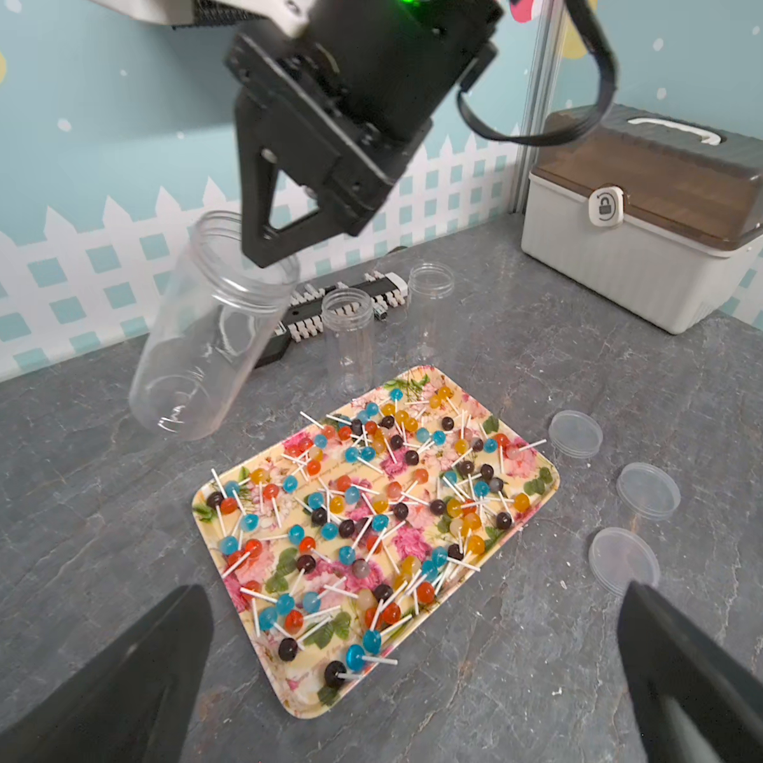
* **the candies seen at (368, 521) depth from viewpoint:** 15 inches
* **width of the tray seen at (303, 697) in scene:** 8 inches
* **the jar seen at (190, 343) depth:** 8 inches
